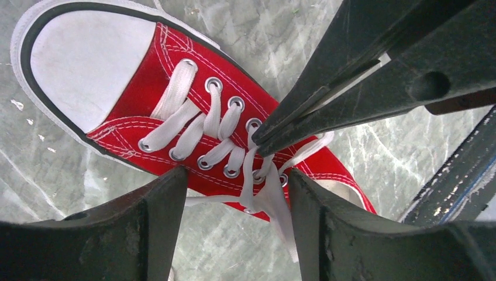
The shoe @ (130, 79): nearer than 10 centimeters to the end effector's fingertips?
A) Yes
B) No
A)

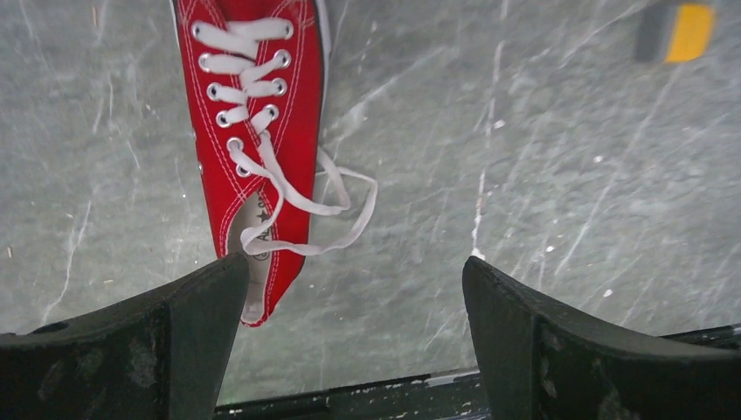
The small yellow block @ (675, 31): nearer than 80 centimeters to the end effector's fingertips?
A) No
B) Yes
B)

